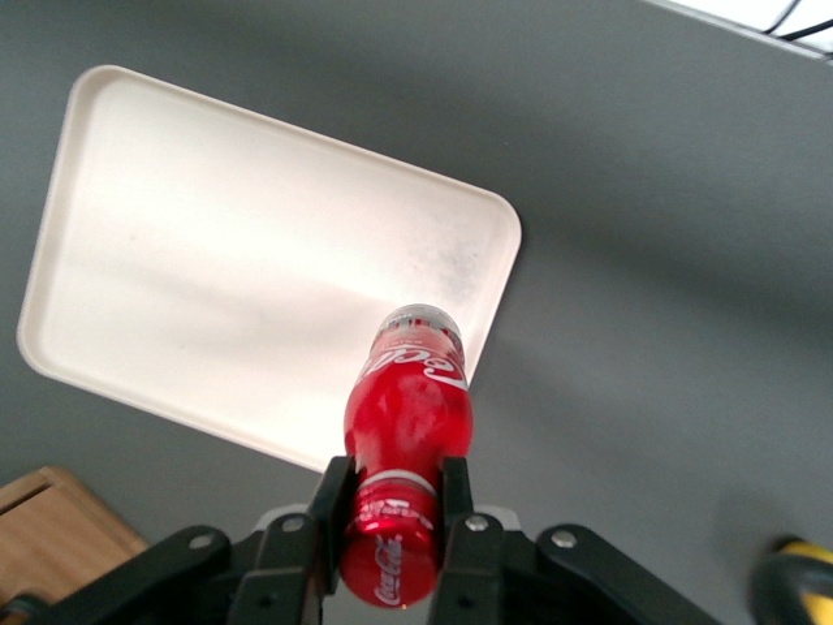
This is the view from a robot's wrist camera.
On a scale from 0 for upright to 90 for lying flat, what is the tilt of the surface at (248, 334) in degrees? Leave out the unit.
90
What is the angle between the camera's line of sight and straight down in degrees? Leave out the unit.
8
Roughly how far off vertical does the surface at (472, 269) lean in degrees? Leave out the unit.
89
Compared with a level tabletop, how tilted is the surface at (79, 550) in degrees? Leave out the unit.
87
